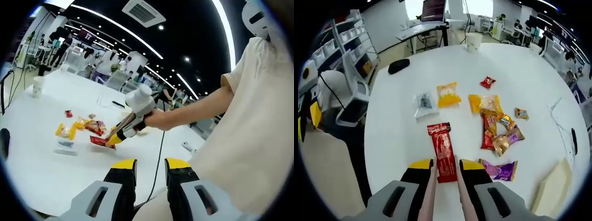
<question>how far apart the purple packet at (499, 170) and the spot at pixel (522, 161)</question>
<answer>7.1 cm</answer>
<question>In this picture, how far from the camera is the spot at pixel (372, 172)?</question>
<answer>15.3 cm</answer>
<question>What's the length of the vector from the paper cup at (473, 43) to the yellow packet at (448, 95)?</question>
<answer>29.1 cm</answer>
